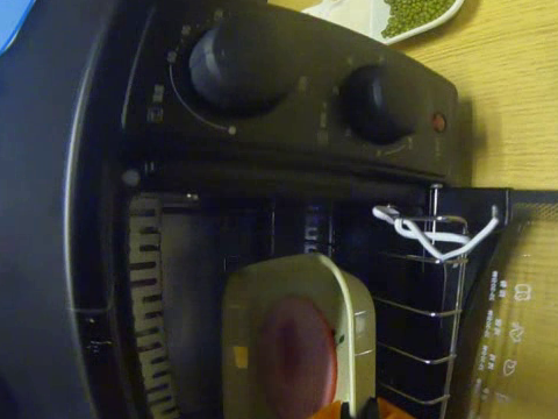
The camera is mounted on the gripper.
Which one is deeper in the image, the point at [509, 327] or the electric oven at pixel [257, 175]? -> The point at [509, 327].
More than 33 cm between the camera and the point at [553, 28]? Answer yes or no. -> No.
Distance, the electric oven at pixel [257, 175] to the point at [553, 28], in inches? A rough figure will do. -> 7 in.
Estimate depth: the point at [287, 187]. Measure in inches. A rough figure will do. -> 5 in.
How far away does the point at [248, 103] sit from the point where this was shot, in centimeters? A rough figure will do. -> 12 cm.
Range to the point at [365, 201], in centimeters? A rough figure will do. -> 16 cm.
